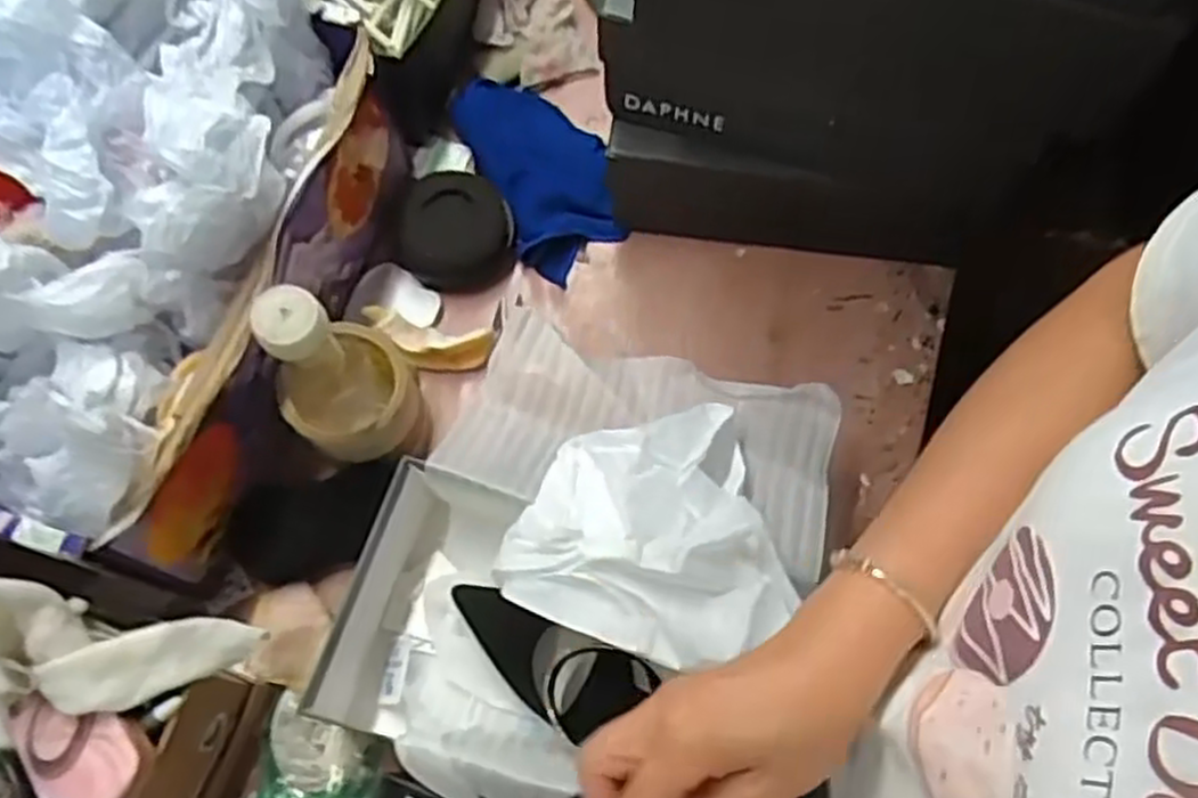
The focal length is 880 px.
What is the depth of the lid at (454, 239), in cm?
70.5
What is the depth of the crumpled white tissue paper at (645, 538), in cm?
54.0
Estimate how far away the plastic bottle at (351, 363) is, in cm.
57.1
